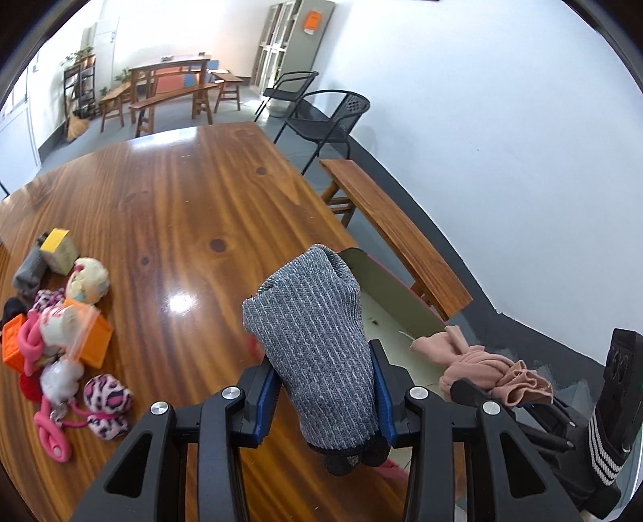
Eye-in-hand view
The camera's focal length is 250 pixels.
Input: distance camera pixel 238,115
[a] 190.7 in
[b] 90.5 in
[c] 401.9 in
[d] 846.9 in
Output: b
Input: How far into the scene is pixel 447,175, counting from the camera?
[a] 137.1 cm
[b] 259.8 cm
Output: a
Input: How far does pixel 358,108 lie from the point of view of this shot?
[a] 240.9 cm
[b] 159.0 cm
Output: b
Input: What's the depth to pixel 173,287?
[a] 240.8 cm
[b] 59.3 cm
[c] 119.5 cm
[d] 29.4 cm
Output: d
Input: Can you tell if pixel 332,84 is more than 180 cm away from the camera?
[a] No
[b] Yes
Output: b
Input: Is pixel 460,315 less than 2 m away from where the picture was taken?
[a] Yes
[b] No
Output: a
